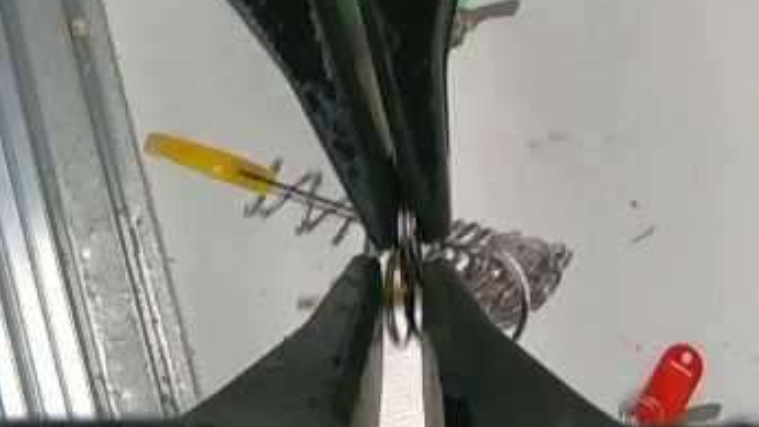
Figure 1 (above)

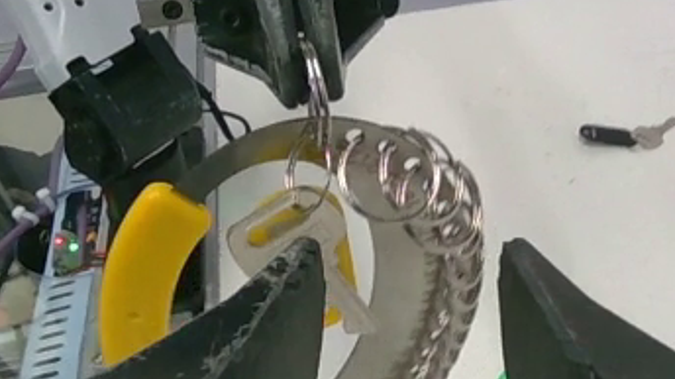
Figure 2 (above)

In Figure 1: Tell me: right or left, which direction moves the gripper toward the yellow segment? Left.
